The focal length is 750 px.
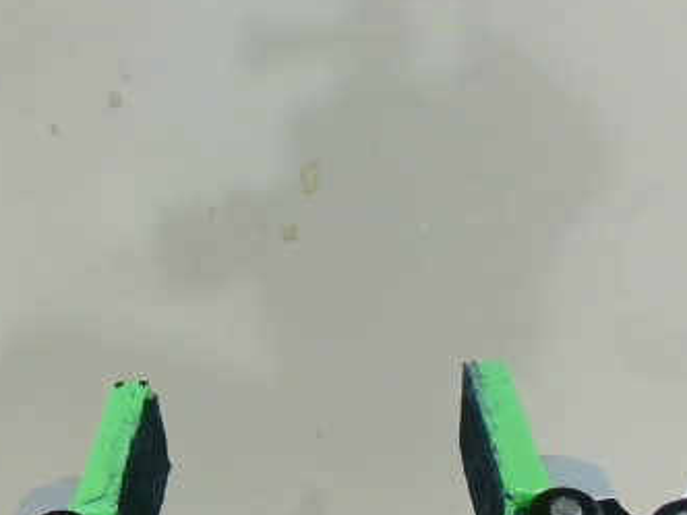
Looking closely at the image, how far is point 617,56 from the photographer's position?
0.902ft

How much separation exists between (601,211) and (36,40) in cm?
23.2

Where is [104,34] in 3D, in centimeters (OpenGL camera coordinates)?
(-8.7, 8.2, -25.6)

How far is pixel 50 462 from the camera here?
0.310m

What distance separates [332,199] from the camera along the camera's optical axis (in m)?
0.284

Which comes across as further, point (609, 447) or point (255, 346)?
point (609, 447)

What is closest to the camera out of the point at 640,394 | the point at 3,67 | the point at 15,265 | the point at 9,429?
the point at 3,67

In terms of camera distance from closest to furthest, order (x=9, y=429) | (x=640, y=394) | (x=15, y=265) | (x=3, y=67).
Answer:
(x=3, y=67) → (x=15, y=265) → (x=9, y=429) → (x=640, y=394)

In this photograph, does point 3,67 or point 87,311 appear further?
point 87,311

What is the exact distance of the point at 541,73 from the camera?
0.901 feet

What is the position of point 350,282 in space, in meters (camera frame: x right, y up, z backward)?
(0.003, -0.010, -0.295)

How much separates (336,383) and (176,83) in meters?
0.137

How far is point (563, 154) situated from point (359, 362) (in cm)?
11.8

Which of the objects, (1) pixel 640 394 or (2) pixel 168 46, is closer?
(2) pixel 168 46

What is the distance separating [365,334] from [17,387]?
150 mm

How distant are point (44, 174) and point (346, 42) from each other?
0.125m

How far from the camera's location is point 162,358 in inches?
11.76

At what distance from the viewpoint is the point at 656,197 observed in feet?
0.969

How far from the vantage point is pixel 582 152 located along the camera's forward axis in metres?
0.286

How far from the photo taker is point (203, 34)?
0.260 metres

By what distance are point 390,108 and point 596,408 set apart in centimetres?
16.7

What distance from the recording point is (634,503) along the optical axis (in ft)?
1.144

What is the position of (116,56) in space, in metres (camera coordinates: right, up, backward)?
(-0.083, 0.073, -0.259)
